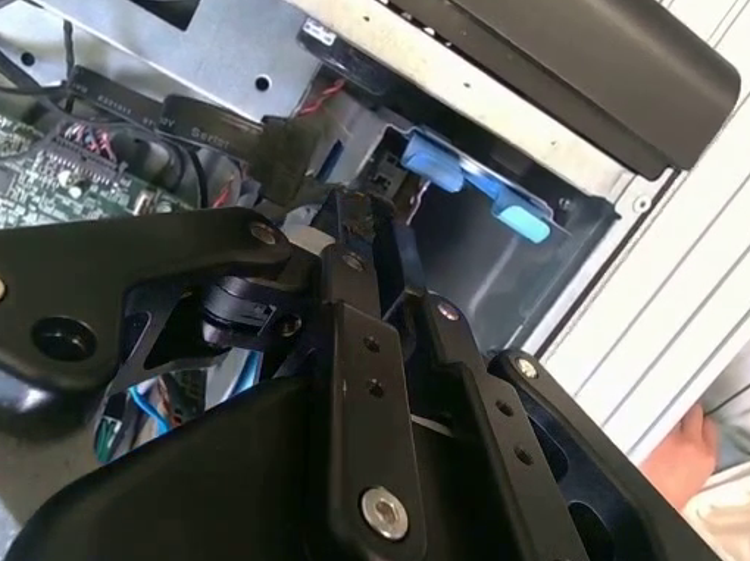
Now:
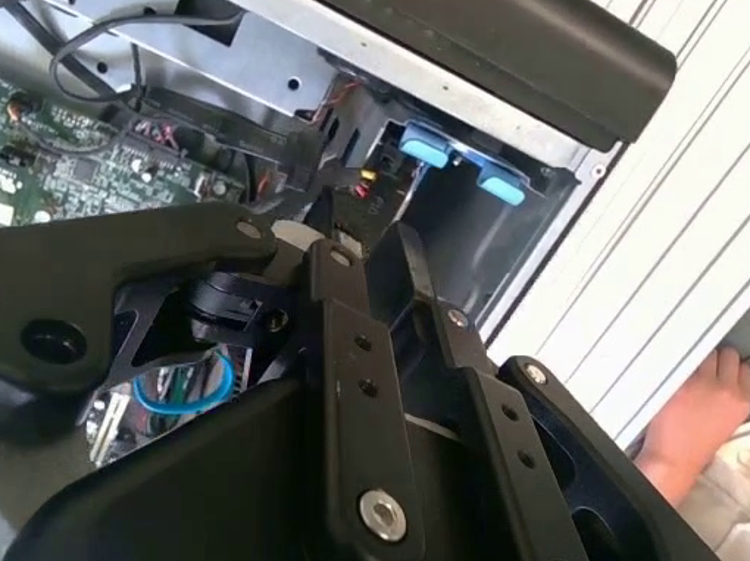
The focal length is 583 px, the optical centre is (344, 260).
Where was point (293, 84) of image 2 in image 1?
[261, 84]
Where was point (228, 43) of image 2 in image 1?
[183, 26]
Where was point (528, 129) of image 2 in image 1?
[564, 146]
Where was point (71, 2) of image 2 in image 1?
out of view
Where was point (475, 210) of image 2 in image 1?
[474, 251]
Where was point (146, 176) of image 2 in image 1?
[75, 191]
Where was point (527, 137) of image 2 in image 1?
[562, 156]
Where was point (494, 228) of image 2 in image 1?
[495, 271]
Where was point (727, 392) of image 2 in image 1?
[691, 447]
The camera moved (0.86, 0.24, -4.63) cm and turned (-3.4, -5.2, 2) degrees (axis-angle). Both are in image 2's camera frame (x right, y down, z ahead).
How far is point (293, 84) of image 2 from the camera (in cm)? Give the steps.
Same point in image 1: (261, 84)
Lens distortion: small
Without the rotation = (261, 84) rotated by (3.4, 5.2, -2) degrees = (307, 49)
Parallax in y = 49 − 84 = -35 px
Pixels from centre = 49 − 260 = -211 px
Depth = (focal length × move down − pixels from centre × move ahead) / parallax = (583 × 0.24 − (-211) × (-4.63)) / (-35) = (139.92 − 976.93) / (-35) = -837.01 / (-35) = 23.9 cm
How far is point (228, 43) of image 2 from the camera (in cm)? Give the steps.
Same point in image 1: (183, 26)
Lens distortion: small
Without the rotation = (183, 26) rotated by (3.4, 5.2, -2) degrees = (227, -5)
Parallax in y = -5 − 43 = -48 px
Pixels from centre = -5 − 260 = -265 px
Depth = (focal length × move down − pixels from centre × move ahead) / parallax = (583 × 0.24 − (-265) × (-4.63)) / (-48) = (139.92 − 1226.95) / (-48) = -1087.03 / (-48) = 22.6 cm
